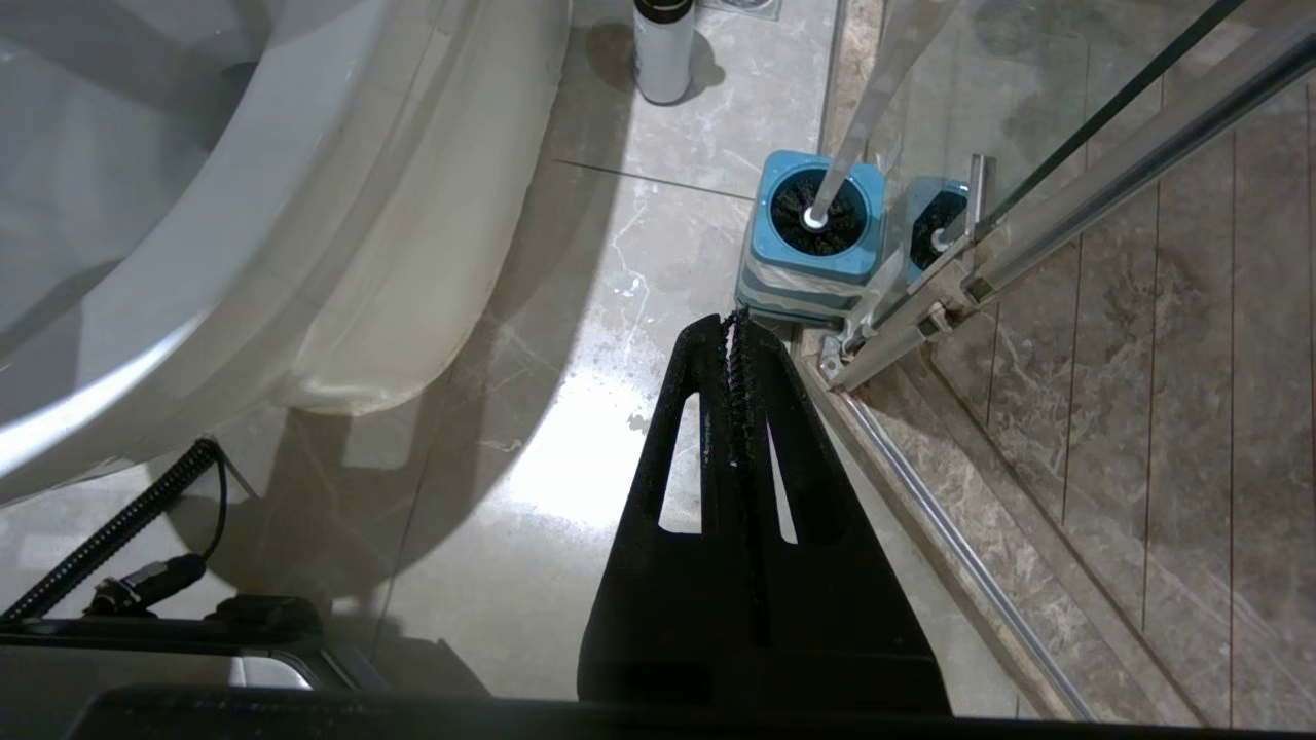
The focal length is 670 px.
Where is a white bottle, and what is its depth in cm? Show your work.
Location: (662, 46)
Endpoints: (635, 52), (691, 52)
Size in the image = 691 - 635 = 56 px
Actual size ≈ 5.5 cm
Depth = focal length · actual size / size in the image = 670 · 5.5 / 56 = 65.8 cm
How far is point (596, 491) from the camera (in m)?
0.644
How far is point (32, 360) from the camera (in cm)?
26.8
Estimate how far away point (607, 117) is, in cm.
72.2
